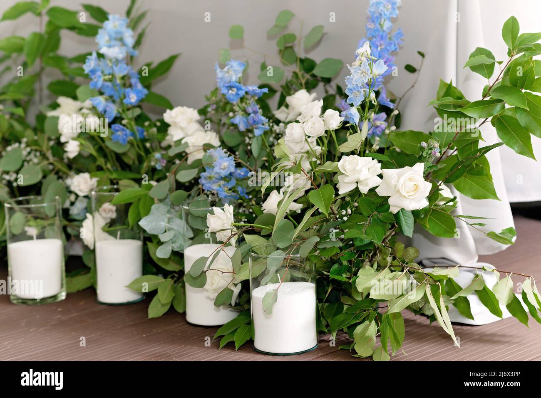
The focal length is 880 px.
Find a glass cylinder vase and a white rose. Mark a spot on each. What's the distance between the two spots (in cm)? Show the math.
Glass cylinder vase: pixel (212, 273), depth: about 137.4 cm
White rose: pixel (221, 277), depth: about 136.9 cm
Difference across the image: about 1.5 cm
Depth difference = 137.4 - 136.9 = 0.5 cm
Straight-line distance = sqrt(difference across the image^2 + depth difference^2) = sqrt(1.5^2 + 0.5^2) = 1.6 cm
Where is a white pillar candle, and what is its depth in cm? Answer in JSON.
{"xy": [200, 295], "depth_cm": 141.0}
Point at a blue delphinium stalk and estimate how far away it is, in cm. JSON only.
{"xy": [115, 75], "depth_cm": 163.9}
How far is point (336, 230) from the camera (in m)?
1.300
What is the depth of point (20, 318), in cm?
147.2
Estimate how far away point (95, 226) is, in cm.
155.8
